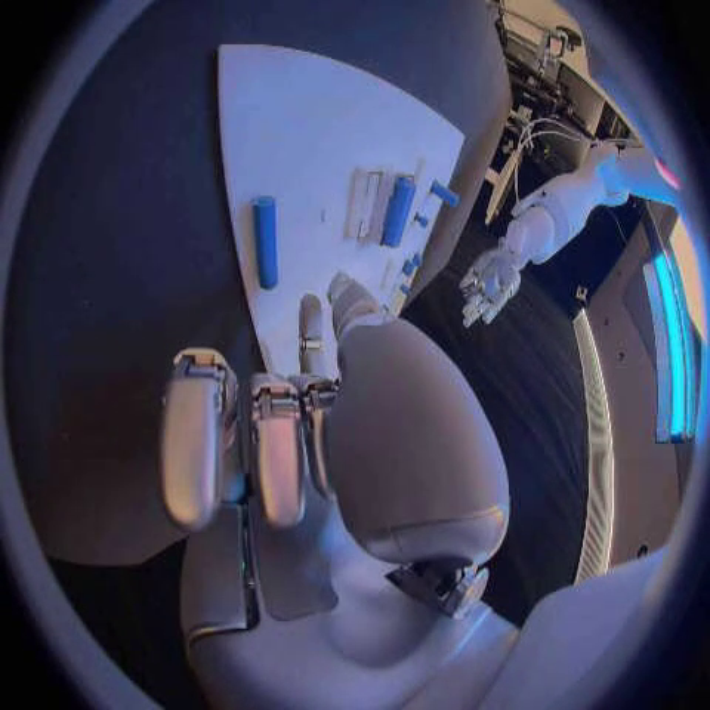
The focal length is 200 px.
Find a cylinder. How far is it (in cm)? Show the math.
Location: (266, 241)
Endpoints: (264, 197), (268, 288)
Size in pixels = √((268 − 264)² + (288 − 197)²) = 91 px
Actual size ≈ 5.3 cm
Depth = focal length × actual size ÷ size in pixels = 200 × 5.3 ÷ 91 = 11.6 cm
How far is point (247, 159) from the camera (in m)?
0.085
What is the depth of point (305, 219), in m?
0.143
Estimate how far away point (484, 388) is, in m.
0.874
